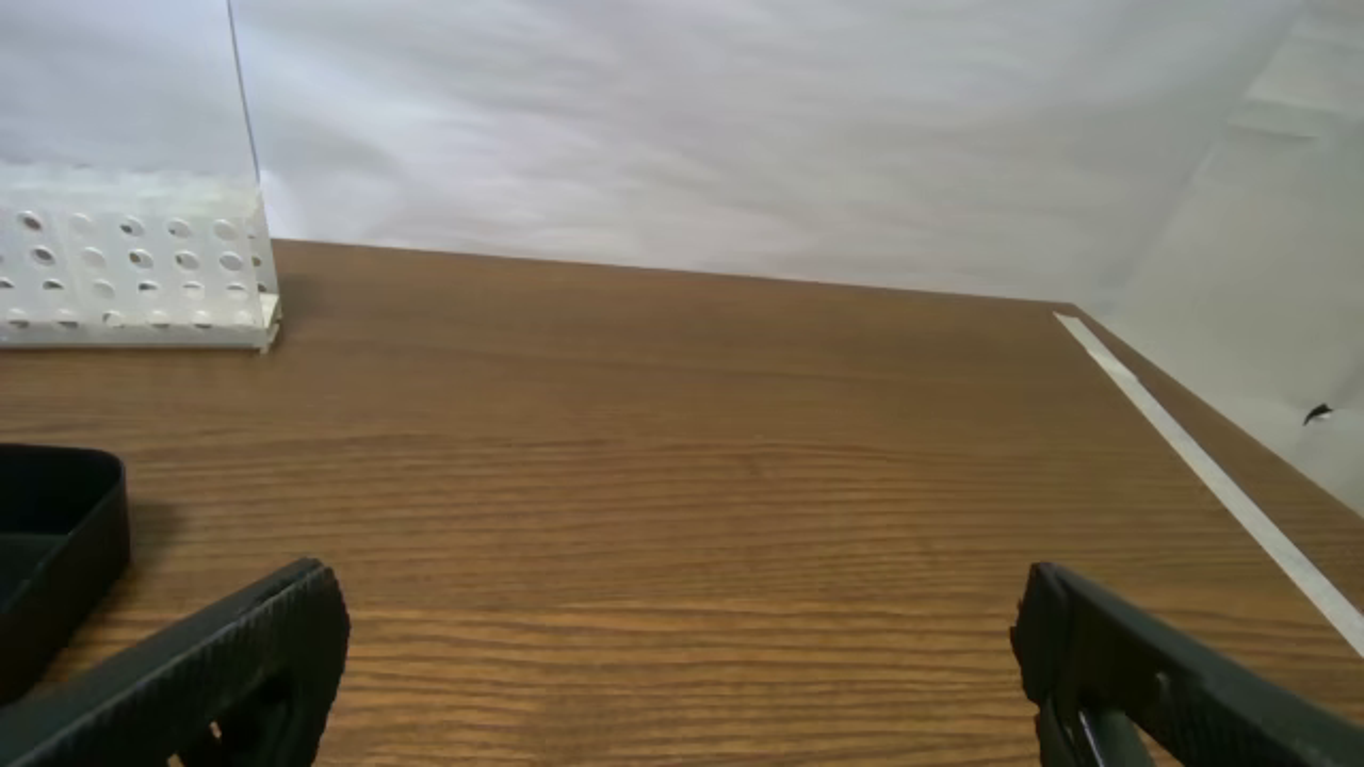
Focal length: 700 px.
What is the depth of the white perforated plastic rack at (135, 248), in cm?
40.5
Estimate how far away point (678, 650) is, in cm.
30.0
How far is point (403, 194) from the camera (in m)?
0.571
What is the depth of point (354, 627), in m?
0.284
